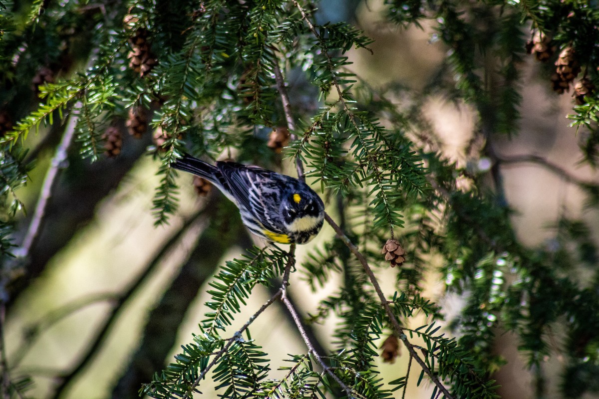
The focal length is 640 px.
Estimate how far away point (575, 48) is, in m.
0.381
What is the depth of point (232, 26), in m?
0.370
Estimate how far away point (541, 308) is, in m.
0.430
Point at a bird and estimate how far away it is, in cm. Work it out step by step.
Location: (263, 199)
Edges: (182, 156), (320, 228)
Apparent size = sqrt((320 - 182)^2 + (228 - 156)^2) = 156 px
Physical size ≈ 11.5 cm
Depth = focal length * physical size / apparent size = 640 * 11.5 / 156 = 47.2 cm
